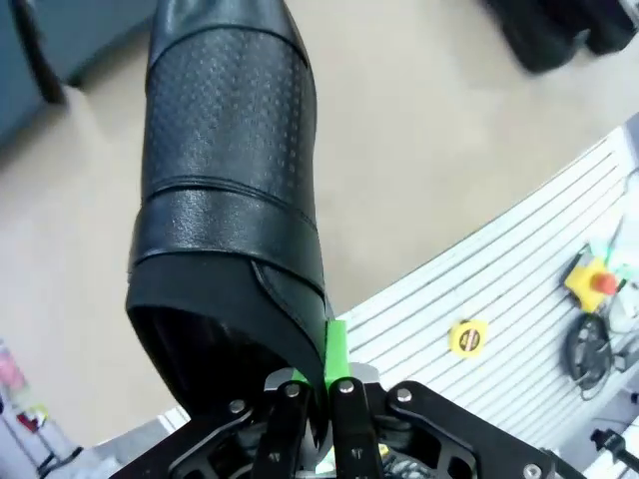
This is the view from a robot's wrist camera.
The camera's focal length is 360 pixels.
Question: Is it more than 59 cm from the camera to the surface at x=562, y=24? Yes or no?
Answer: no

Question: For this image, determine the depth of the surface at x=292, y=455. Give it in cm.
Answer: 7.7 cm

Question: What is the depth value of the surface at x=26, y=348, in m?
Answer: 0.349 m

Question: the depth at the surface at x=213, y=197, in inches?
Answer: 4.1 in

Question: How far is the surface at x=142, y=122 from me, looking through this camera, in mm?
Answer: 345 mm

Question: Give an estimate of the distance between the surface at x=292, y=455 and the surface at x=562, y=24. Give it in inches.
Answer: 18.6 in

